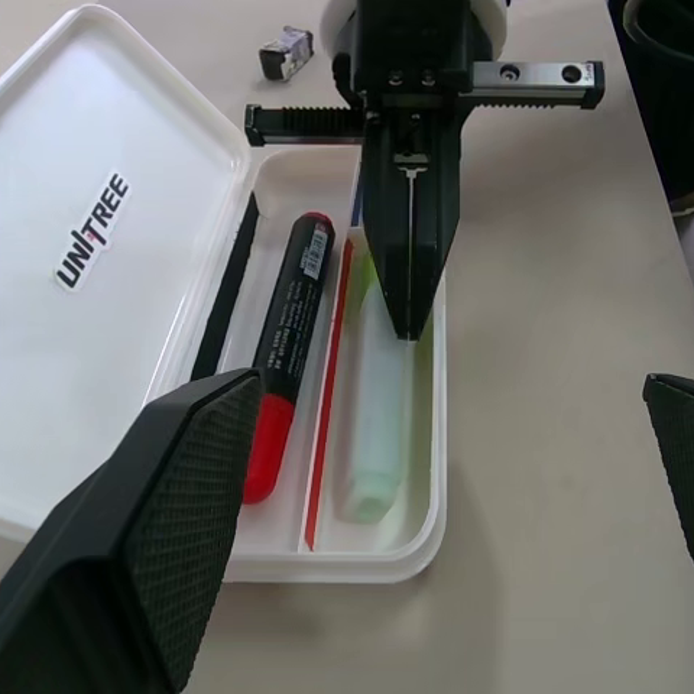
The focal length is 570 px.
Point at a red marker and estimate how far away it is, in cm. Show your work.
Location: (281, 354)
Endpoints: (256, 351), (304, 363)
Span in pixels = sqrt((304 - 256)^2 + (363 - 351)^2) = 49 px
Physical span ≈ 1.6 cm
Depth = focal length * physical span / span in pixels = 570 * 1.6 / 49 = 18.6 cm
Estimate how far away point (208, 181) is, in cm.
24.8
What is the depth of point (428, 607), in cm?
15.4
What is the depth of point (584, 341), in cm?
20.6
